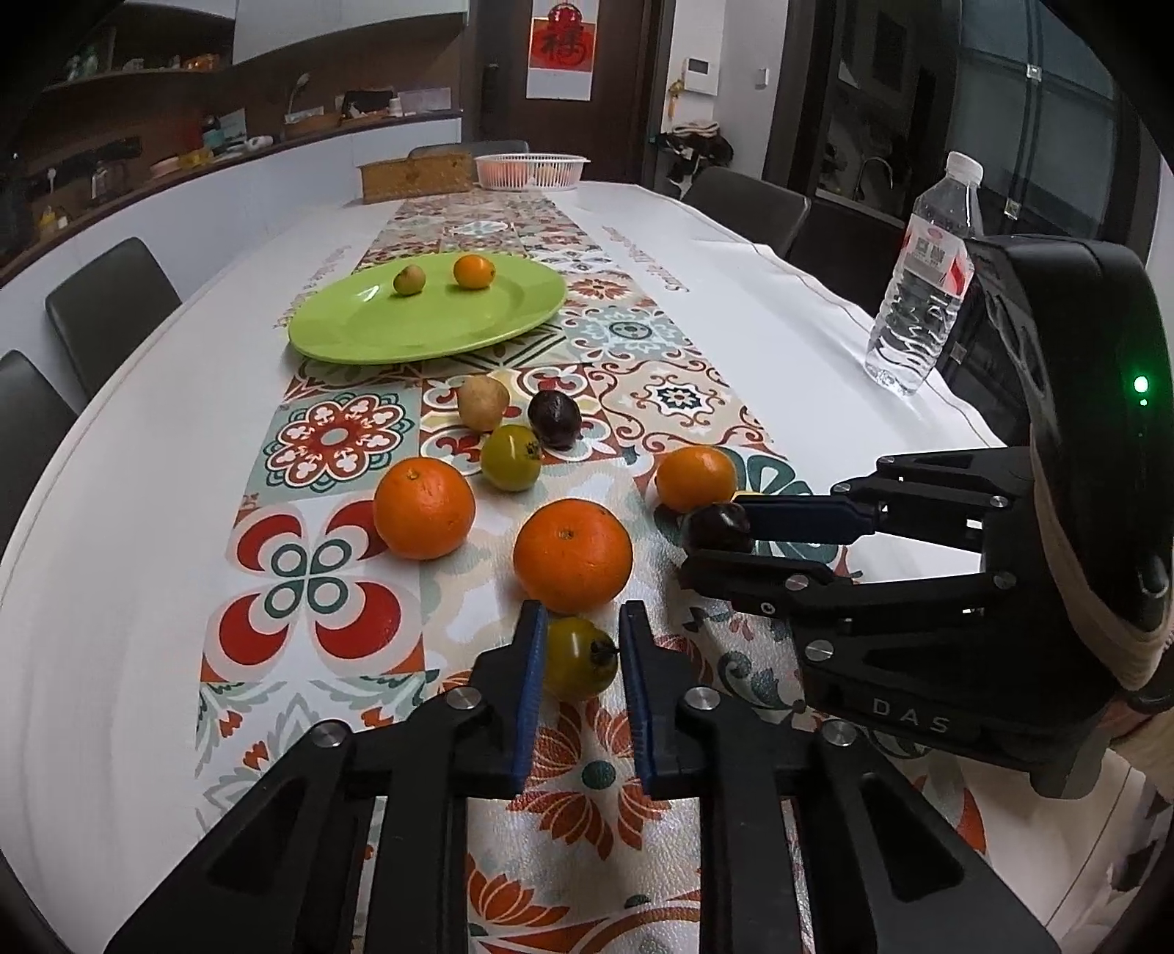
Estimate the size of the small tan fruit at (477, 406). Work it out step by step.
Real size: about 2.7 cm
Edges: (468, 427), (492, 378)
Size in the image = sqrt((492 - 468)^2 + (427 - 378)^2) = 55 px
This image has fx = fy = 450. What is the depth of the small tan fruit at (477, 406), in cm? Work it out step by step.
Distance from the camera = focal length * real size / size in the image = 450 * 2.7 / 55 = 22.1 cm
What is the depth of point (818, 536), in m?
0.151
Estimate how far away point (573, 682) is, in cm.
12.5
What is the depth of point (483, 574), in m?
0.170
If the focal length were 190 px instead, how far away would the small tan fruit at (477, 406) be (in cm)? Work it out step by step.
Distance from the camera = focal length * real size / size in the image = 190 * 2.7 / 55 = 9.3 cm
